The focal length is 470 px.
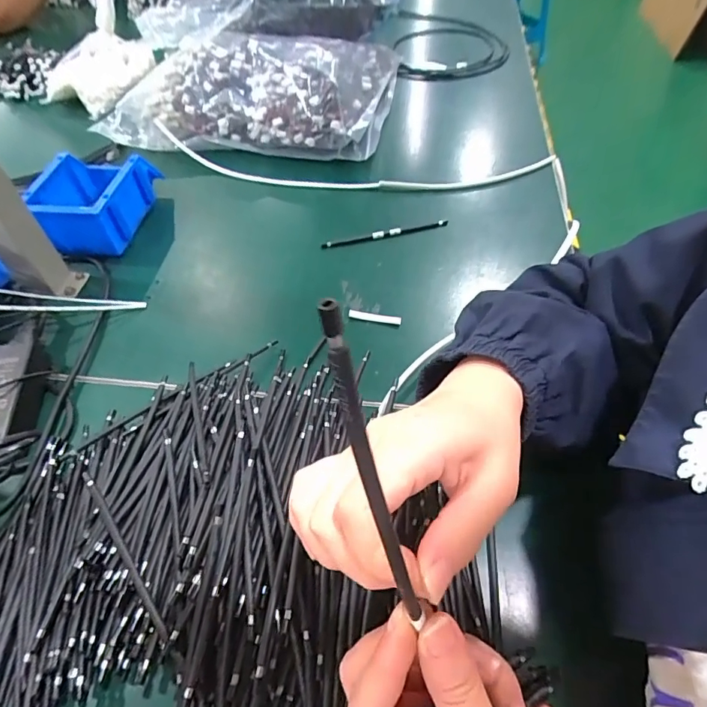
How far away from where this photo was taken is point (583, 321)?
302 millimetres

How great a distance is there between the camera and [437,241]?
0.579 m

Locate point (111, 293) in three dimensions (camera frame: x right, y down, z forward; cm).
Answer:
(-27.5, -6.9, 53.0)

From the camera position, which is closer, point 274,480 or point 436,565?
point 436,565

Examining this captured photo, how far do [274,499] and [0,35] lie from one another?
1.250 metres

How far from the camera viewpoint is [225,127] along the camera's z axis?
687 mm

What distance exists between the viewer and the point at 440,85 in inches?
32.65

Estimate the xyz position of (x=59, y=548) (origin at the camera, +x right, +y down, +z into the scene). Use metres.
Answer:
(-0.213, 0.142, 0.338)

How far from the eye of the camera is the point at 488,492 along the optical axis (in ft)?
0.645

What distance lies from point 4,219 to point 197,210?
0.741 feet

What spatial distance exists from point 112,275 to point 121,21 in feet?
3.026

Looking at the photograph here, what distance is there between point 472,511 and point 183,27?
860 millimetres

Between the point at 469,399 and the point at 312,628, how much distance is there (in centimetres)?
15.8

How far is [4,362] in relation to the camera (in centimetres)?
43.3

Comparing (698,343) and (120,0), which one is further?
(120,0)

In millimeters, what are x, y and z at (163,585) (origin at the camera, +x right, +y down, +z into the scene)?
(-118, 144, 291)

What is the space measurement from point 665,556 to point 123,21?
141.7 centimetres

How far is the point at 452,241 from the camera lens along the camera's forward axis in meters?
0.583

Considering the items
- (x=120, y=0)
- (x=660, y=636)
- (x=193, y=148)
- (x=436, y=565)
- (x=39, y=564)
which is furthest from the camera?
(x=120, y=0)

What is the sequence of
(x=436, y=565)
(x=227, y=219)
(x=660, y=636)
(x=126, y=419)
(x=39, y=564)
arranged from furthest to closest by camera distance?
(x=227, y=219) → (x=126, y=419) → (x=39, y=564) → (x=660, y=636) → (x=436, y=565)

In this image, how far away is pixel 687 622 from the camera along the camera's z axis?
22.2cm

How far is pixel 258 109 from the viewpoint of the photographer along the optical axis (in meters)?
0.654

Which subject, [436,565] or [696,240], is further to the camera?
[696,240]
